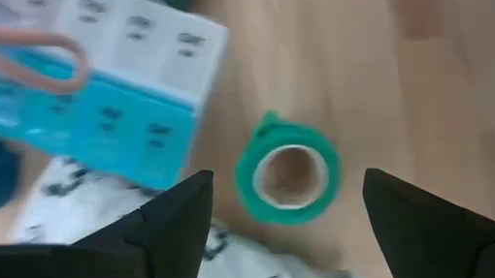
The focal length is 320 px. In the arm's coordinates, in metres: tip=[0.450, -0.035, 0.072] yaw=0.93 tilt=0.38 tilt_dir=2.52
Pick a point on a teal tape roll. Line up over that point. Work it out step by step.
Teal tape roll: at (286, 175)
Going straight down, the gripper lands at: (277, 160)
Gap right in the image ~ 0.006 m
Gap up in the image ~ -0.010 m
Image right, in the arm's axes = (cos(yaw), sin(yaw)) = (cos(0.93), sin(0.93)) = (0.598, 0.802)
Image up, in the arm's axes = (-sin(yaw), cos(yaw)) = (-0.802, 0.598)
Move = gap right * image right + gap up * image up = 0.006 * (0.598, 0.802) + (-0.010) * (-0.802, 0.598) = (0.012, -0.001) m
New position = tip + move = (0.450, -0.035) + (0.012, -0.001) = (0.462, -0.036) m
Length of the move = sqrt(0.012**2 + (-0.001)**2) = 0.012 m
Lined up to begin with (within 0.02 m)? 0.012 < 0.02, so yes
